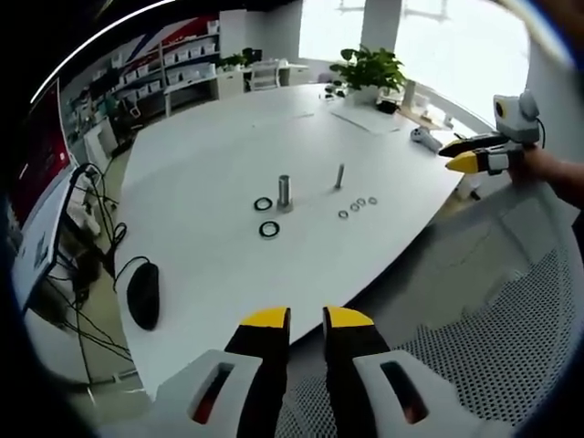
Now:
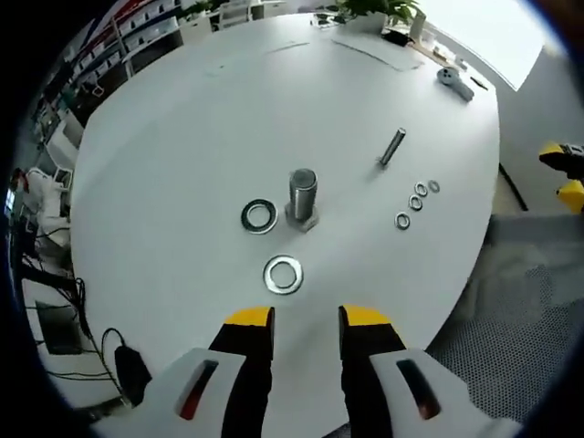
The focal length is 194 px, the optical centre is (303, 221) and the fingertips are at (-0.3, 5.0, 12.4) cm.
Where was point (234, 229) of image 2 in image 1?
[246, 208]
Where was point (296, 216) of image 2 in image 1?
[281, 202]
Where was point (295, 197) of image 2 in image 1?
[281, 190]
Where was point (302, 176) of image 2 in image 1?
[283, 176]
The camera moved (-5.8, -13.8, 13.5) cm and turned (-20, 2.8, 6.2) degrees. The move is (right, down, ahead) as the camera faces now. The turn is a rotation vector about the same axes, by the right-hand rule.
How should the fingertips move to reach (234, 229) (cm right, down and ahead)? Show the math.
In image 1: (246, 208)
Lens distortion: small
Corrected for the turn = (246, 208) rotated by (20, -2.8, -6.2) degrees = (225, 142)
Shift in y = 142 − 229 = -87 px
Pixels from centre = 142 − 221 = -79 px
Depth = (focal length × move down − pixels from centre × move ahead) / shift = (194 × (-13.8) − (-79) × 13.5) / (-87) = (-2677.2 − (-1066.5)) / (-87) = -1610.7 / (-87) = 18.5 cm
Right of the camera ≈ -6.9 cm
Down from the camera ≈ 0.8 cm
From the fingertips = (right, down, depth) − fingertips = (-6.9, 0.8, 18.5) − (-0.3, 5.0, 12.4) = (-6.6, -4.2, 6.1) cm
Between the fingers? no
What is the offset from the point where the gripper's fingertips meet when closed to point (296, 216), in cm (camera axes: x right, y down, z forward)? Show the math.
In image 1: (281, 202)
Lens distortion: small
Corrected for the turn = (281, 202) rotated by (20, -2.8, -6.2) degrees = (262, 131)
Shift in y = 131 − 216 = -85 px
Pixels from centre = 131 − 221 = -90 px
Depth = (focal length × move down − pixels from centre × move ahead) / shift = (194 × (-13.8) − (-90) × 13.5) / (-85) = (-2677.2 − (-1215)) / (-85) = -1462.2 / (-85) = 17.2 cm
Right of the camera = (x − centre x) × depth / focal length = (296 − 303) × 17.2 / 194 = -0.6 cm
Down from the camera = (y − centre y) × depth / focal length = (216 − 221) × 17.2 / 194 = -0.4 cm
From the fingertips = (right, down, depth) − fingertips = (-0.6, -0.4, 17.2) − (-0.3, 5.0, 12.4) = (-0.3, -5.4, 4.8) cm
Between the fingers? no
